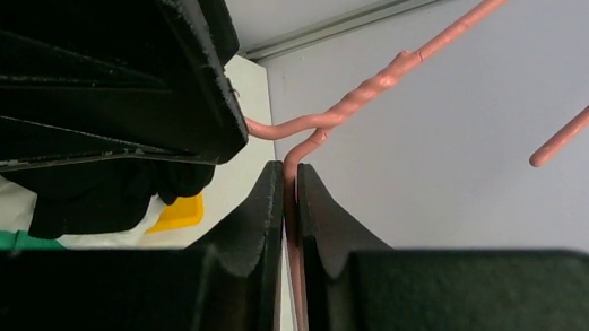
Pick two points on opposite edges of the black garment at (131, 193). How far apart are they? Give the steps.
Actual size ≈ 13.9 cm
Edges: (36, 204), (205, 185)
Apparent size = √((205 - 36)² + (204 - 185)²) = 170 px
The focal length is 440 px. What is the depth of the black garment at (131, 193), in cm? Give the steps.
Depth = focal length × actual size / apparent size = 440 × 13.9 / 170 = 36.0 cm
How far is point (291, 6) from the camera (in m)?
0.78
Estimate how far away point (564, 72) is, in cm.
65.5
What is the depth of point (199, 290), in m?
0.04
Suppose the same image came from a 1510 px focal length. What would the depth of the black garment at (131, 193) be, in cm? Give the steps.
Depth = focal length × actual size / apparent size = 1510 × 13.9 / 170 = 123.5 cm
